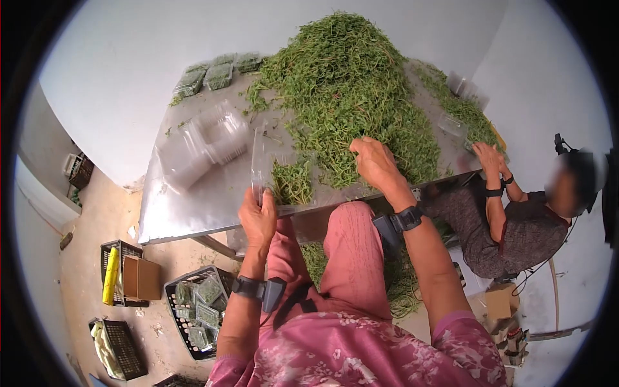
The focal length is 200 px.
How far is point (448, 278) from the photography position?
24.6 cm

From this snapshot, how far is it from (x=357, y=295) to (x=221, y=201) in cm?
37.4

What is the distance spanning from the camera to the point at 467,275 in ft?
2.315

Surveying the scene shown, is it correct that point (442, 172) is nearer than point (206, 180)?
No

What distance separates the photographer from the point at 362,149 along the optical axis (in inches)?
13.92

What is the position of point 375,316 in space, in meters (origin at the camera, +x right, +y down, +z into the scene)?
(0.138, 0.272, 0.391)

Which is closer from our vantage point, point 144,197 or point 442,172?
point 144,197

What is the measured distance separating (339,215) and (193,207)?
342 millimetres

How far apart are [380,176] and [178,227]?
453 mm

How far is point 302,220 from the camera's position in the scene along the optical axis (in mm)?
1024

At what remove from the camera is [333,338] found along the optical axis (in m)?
0.250

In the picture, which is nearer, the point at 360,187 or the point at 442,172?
the point at 360,187

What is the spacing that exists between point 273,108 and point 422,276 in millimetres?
601

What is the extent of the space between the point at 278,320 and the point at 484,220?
2.815 feet

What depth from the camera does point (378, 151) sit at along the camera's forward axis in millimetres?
342

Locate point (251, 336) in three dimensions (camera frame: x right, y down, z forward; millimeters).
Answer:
(-119, 248, 282)

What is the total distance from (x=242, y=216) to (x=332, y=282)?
258 mm

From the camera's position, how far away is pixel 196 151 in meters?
0.375

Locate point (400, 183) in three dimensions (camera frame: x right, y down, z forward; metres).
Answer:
(0.146, -0.027, 0.323)

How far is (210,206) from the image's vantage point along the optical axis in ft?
1.341

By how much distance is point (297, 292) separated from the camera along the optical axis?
1.745ft
